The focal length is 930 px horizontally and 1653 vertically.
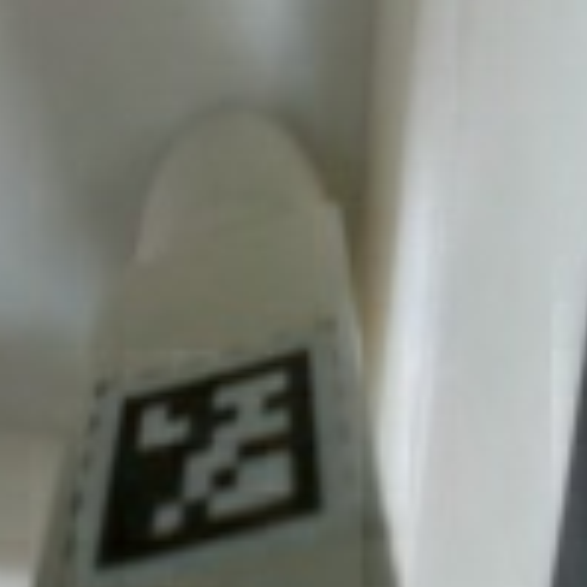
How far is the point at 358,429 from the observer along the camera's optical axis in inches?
3.62

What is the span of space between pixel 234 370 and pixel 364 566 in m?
0.026

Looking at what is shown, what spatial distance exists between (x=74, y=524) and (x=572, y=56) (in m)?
0.075

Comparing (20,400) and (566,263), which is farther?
(20,400)

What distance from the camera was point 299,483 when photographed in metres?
0.087

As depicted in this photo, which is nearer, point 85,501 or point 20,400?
point 85,501

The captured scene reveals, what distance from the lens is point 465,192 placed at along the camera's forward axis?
5.07 inches

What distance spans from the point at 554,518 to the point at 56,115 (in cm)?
8.5

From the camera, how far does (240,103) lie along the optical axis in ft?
0.498

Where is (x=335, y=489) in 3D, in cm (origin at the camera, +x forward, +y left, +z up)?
(8.6, -0.4, -1.0)

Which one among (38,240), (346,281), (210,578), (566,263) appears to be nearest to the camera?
(210,578)

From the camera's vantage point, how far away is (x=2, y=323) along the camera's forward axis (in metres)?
0.158

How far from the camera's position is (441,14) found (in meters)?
0.123

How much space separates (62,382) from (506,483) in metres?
0.075

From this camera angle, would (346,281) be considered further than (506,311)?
No

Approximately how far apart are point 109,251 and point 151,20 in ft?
0.078

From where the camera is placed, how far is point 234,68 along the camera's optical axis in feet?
0.494

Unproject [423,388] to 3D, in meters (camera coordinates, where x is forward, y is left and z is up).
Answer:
(0.134, -0.018, -0.008)

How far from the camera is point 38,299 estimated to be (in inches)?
6.19

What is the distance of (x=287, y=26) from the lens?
0.491 ft

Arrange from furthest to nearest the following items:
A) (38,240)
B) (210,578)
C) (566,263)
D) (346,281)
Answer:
(38,240) > (566,263) > (346,281) > (210,578)

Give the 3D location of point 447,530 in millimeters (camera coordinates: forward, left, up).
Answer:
(139, -23, -20)

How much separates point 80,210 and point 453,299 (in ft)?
0.205
